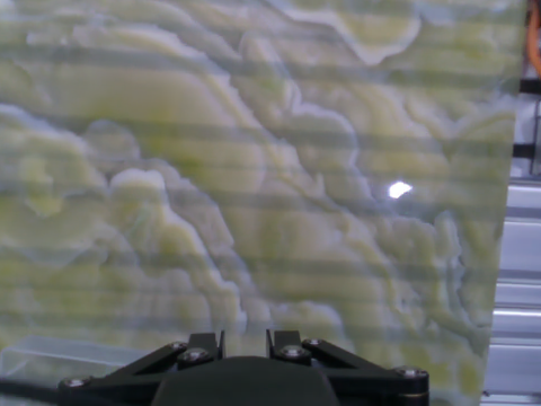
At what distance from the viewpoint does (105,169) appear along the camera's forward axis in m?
0.300

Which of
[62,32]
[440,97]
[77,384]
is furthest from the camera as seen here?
[440,97]

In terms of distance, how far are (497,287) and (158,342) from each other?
216mm

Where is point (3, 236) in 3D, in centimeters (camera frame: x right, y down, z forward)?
(-15.9, 2.0, 30.0)

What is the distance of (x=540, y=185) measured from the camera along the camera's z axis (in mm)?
323

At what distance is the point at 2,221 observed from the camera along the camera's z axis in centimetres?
29.9

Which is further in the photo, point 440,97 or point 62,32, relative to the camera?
point 440,97

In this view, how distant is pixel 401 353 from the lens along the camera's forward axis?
0.327 metres

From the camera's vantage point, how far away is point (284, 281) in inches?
12.43

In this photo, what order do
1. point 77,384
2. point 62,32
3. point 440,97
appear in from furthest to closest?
point 440,97 > point 62,32 > point 77,384

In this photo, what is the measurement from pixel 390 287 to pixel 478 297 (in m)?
0.056

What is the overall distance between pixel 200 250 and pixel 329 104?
118 mm

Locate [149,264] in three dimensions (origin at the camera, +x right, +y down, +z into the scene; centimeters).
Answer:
(-7.4, 3.7, 30.8)

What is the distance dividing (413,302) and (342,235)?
0.063m

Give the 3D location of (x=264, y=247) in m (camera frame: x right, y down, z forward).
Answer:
(-0.004, 0.027, 0.312)

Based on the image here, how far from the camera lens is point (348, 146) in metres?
0.310

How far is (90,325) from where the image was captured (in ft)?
1.015

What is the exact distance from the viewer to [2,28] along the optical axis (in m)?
0.287

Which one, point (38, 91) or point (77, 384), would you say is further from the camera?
point (38, 91)

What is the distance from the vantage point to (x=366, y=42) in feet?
0.996

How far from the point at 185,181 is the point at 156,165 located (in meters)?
0.020

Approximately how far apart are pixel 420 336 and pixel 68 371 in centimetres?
22.0

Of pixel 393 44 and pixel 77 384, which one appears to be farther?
pixel 393 44
